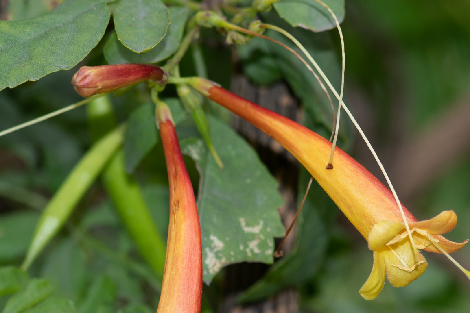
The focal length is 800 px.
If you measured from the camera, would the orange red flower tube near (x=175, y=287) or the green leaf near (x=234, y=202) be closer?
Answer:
the orange red flower tube
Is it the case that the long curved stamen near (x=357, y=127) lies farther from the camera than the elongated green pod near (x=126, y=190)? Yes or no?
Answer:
no
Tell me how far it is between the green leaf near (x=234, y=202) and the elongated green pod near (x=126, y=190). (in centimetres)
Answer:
3.4 cm
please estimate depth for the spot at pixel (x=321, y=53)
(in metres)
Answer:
0.179 m
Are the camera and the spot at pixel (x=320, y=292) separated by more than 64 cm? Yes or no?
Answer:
no
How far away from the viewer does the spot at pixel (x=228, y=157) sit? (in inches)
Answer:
6.8 in
